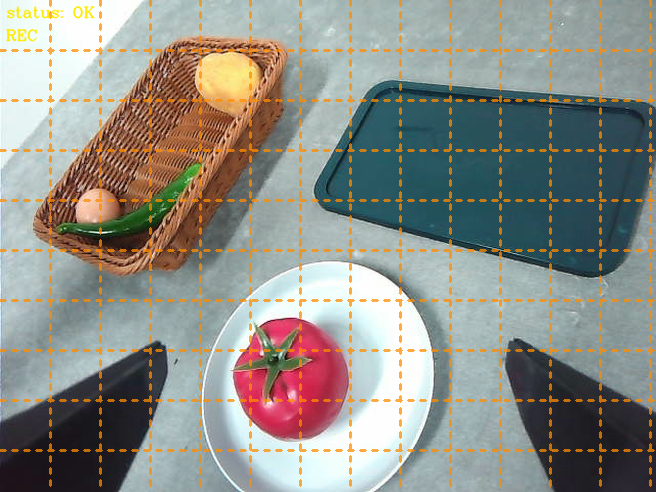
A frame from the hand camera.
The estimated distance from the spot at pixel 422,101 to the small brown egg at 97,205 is 35.4cm.
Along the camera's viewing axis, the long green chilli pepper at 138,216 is 45.9cm out.
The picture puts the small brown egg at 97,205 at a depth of 49.1cm.
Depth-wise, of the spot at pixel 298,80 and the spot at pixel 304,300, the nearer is the spot at pixel 304,300.
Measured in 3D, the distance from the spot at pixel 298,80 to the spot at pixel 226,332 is 31.8cm.
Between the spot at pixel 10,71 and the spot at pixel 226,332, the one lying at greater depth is the spot at pixel 10,71.
